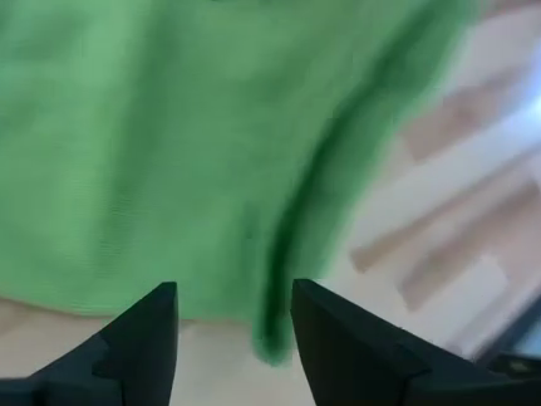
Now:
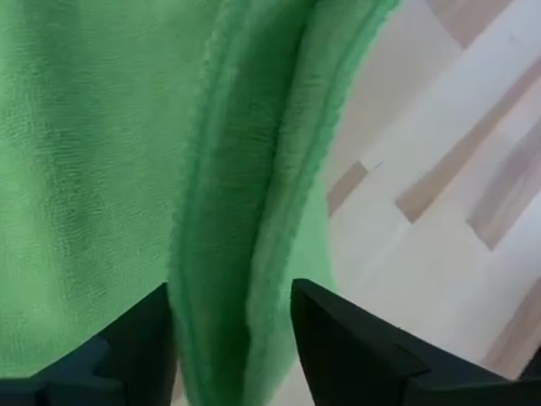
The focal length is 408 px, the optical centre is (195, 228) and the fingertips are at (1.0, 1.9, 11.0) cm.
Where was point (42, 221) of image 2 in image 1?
[98, 178]
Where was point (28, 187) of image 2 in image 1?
[97, 152]
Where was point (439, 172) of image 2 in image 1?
[384, 243]
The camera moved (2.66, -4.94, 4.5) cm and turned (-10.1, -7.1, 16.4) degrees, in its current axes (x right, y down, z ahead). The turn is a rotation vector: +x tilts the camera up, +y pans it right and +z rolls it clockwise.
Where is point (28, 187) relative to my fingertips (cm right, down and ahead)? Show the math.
Match in image 1: (97, 152)
Lens distortion: small
Without the rotation = (97, 152) rotated by (10.1, 7.1, -16.4) degrees = (118, 103)
Disparity in x = 118 - 28 = 90 px
Pixels from centre = 118 - 195 = -77 px
Depth = (focal length · move right - pixels from centre · move ahead) / disparity = (408 · 2.66 - (-77) · 4.5) / 90 = (1085.28 - (-346.5)) / 90 = 1431.78 / 90 = 15.9 cm
Right of the camera = (x - centre x) · depth / focal length = (28 - 195) · 15.9 / 408 = -6.5 cm
Down from the camera = (y - centre y) · depth / focal length = (187 - 228) · 15.9 / 408 = -1.6 cm
Offset = (right, down, depth) - fingertips = (-6.5, -1.6, 15.9) - (1.0, 1.9, 11.0) = (-7.5, -3.5, 4.9) cm
Between the fingers? no
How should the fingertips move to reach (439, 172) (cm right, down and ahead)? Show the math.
Match in image 1: (384, 243)
Lens distortion: small
Without the rotation = (384, 243) rotated by (10.1, 7.1, -16.4) degrees = (439, 103)
Disparity in y = 103 - 172 = -69 px
Pixels from centre = 103 - 228 = -125 px
Depth = (focal length · move down - pixels from centre · move ahead) / disparity = (408 · (-4.94) - (-125) · 4.5) / (-69) = (-2015.52 - (-562.5)) / (-69) = -1453.02 / (-69) = 21.1 cm
Right of the camera = (x - centre x) · depth / focal length = (439 - 195) · 21.1 / 408 = 12.6 cm
Down from the camera = (y - centre y) · depth / focal length = (172 - 228) · 21.1 / 408 = -2.9 cm
Offset = (right, down, depth) - fingertips = (12.6, -2.9, 21.1) - (1.0, 1.9, 11.0) = (11.6, -4.8, 10.1) cm
Between the fingers? no
